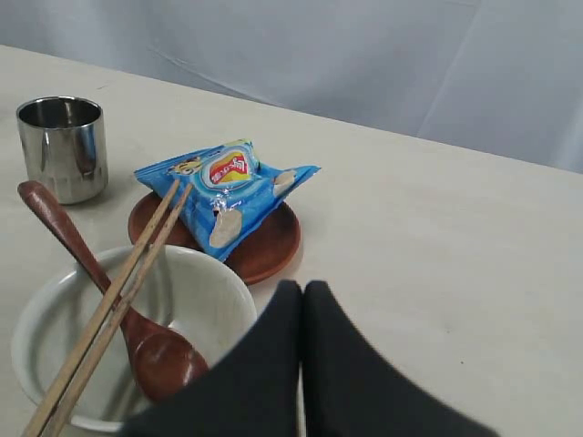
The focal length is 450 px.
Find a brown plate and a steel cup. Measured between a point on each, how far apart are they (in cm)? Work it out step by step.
Brown plate: at (260, 238), depth ~ 40.9 cm
Steel cup: at (63, 148), depth ~ 38.2 cm
Difference in the image plane ~ 18.2 cm
Depth difference = 40.9 - 38.2 = 2.7 cm
Distance = sqrt(difference in the image plane**2 + depth difference**2) = sqrt(18.2**2 + 2.7**2) = 18.4 cm
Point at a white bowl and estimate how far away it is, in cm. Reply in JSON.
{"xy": [196, 301], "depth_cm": 31.7}
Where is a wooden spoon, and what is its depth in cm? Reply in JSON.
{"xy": [101, 283], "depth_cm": 26.6}
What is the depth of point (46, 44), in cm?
87.1
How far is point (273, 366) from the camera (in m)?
0.074
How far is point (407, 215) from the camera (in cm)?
49.8
